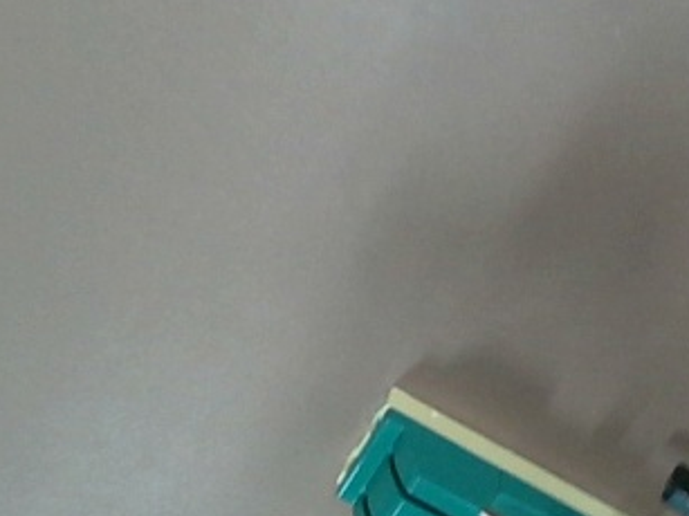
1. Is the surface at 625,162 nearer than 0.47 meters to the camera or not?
Yep
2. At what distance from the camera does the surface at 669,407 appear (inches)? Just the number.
13.0
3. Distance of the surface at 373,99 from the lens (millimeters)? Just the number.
317
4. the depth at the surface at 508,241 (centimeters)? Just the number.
32.3
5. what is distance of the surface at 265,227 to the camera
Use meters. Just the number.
0.343
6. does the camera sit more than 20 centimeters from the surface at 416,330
Yep
